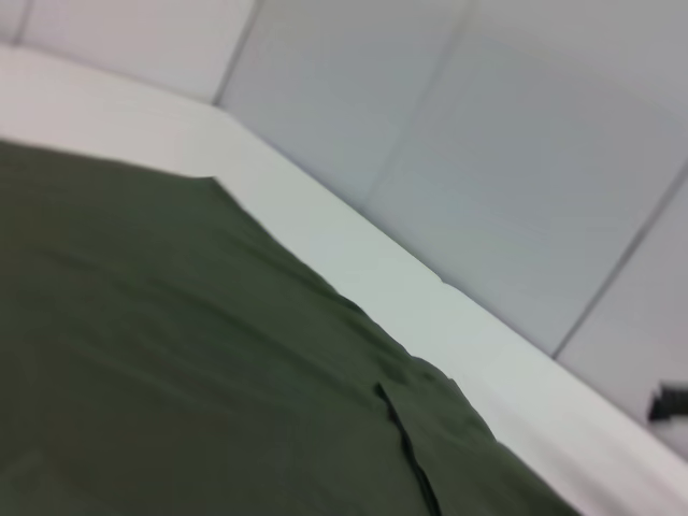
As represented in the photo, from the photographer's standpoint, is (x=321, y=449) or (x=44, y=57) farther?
(x=44, y=57)

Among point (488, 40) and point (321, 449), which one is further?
point (488, 40)

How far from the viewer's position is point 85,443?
1.063 ft

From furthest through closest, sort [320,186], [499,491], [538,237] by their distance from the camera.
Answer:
[320,186] → [538,237] → [499,491]

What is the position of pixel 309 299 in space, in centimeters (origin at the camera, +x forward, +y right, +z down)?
(62.6, -2.6, 3.6)

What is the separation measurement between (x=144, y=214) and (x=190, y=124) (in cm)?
43.5

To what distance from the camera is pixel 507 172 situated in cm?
91.9

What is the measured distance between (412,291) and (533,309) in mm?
189

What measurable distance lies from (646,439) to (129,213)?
0.640 meters

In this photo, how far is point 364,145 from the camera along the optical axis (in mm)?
1050

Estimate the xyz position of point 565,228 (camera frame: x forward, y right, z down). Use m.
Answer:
(0.874, 0.304, -0.044)

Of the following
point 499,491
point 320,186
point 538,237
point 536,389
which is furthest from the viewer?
point 320,186

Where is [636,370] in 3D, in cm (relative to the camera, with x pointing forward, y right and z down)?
(82.6, 37.5, 13.6)

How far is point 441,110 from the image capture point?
0.976 meters

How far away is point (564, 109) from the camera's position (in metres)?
0.878

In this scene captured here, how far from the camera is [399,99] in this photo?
1.015 metres

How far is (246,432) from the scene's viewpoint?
0.396m

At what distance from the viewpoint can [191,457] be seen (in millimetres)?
353

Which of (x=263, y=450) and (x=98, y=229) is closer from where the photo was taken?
(x=263, y=450)

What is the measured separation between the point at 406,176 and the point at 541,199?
21.0 centimetres

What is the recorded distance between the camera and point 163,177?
0.730 m

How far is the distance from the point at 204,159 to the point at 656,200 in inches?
22.76

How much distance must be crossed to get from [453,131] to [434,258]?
0.189 meters
